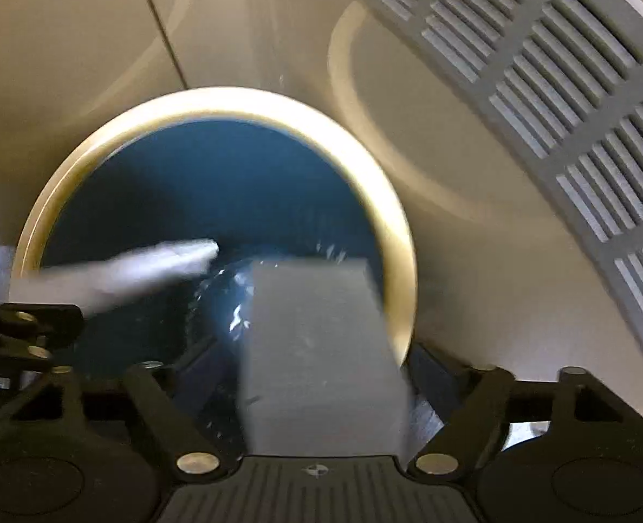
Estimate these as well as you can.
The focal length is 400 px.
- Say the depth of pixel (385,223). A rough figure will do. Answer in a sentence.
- The depth is 28 centimetres.
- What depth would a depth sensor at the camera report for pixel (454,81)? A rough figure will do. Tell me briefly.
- About 19 centimetres.
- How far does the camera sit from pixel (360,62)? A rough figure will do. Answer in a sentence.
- That's 26 centimetres.
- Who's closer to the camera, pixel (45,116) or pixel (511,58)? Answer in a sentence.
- The closer one is pixel (511,58).
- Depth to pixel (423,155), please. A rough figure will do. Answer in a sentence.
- I'd say 27 centimetres.
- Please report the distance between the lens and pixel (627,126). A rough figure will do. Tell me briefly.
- Roughly 11 centimetres.
